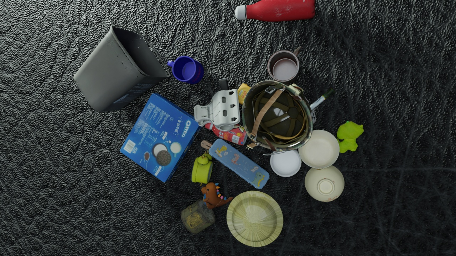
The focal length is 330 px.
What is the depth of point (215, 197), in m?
1.022
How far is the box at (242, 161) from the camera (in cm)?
103.2
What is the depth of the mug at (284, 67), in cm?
97.3
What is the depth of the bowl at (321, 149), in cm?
97.3
